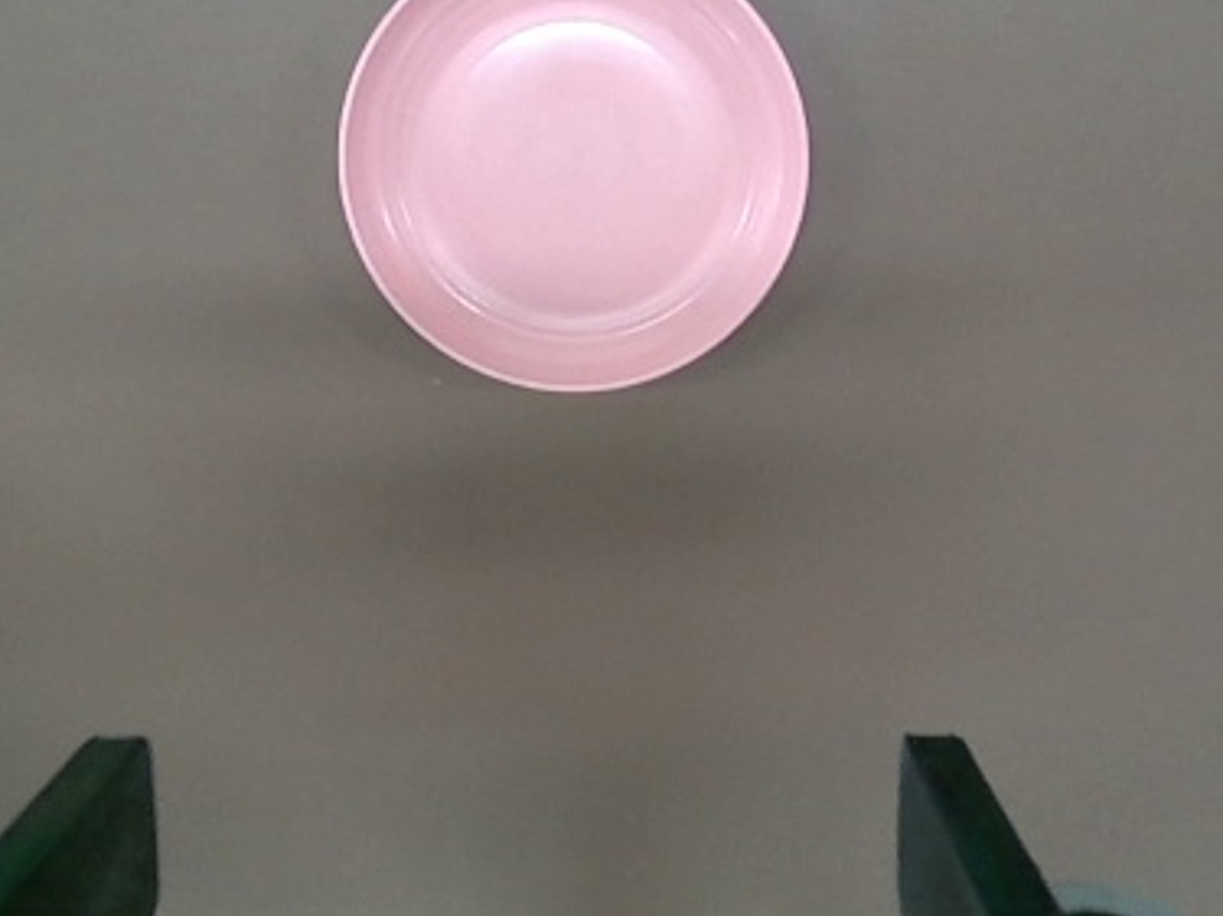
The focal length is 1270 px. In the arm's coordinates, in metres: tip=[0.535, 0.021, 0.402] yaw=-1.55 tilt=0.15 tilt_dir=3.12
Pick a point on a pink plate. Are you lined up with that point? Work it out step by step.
Pink plate: at (575, 145)
Spot straight below the gripper: (590, 213)
Gap right in the image ≈ -0.005 m
Gap up in the image ≈ 0.030 m
Image right, in the arm's axes = (cos(yaw), sin(yaw)) = (cos(-1.55), sin(-1.55)) = (0.021, -1.000)
Image up, in the arm's axes = (-sin(yaw), cos(yaw)) = (1.000, 0.021)
Move = gap right * image right + gap up * image up = -0.005 * (0.021, -1.000) + 0.030 * (1.000, 0.021) = (0.030, 0.006) m
Goal = tip + move = (0.535, 0.021) + (0.030, 0.006) = (0.565, 0.027) m
Length of the move = sqrt(0.030^2 + 0.006^2) = 0.031 m
Lined up (within 0.02 m)? 0.031 >= 0.02, so no
